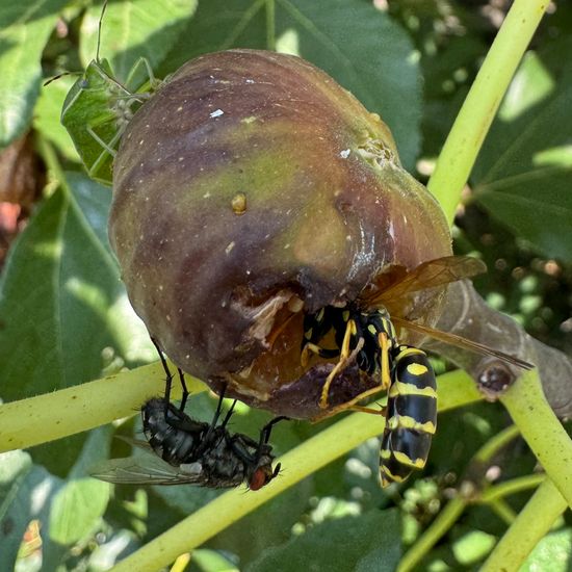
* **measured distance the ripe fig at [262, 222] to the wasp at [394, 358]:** 1 inch
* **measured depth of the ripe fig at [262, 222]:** 5 inches
